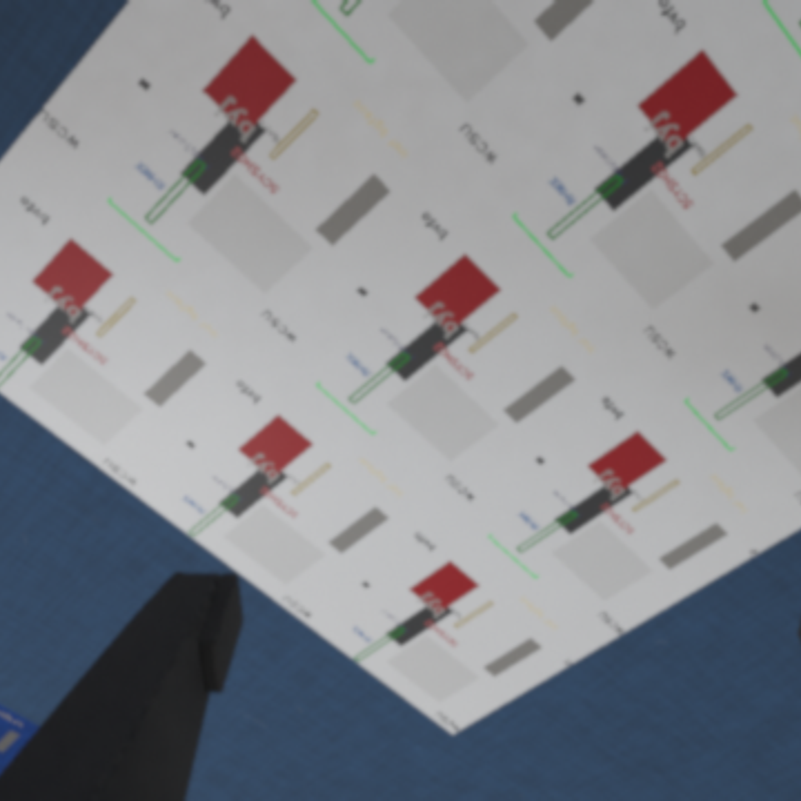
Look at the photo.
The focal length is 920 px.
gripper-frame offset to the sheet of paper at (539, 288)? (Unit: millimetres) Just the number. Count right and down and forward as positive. [+11, -5, +108]
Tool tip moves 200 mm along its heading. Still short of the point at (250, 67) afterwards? no
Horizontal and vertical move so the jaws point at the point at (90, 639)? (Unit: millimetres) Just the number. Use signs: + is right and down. [-122, +118]
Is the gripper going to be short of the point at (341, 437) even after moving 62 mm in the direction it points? yes
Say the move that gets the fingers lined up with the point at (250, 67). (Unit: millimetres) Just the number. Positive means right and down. [-54, -55]
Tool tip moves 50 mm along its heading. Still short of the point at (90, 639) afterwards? yes
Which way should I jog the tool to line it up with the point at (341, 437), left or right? left
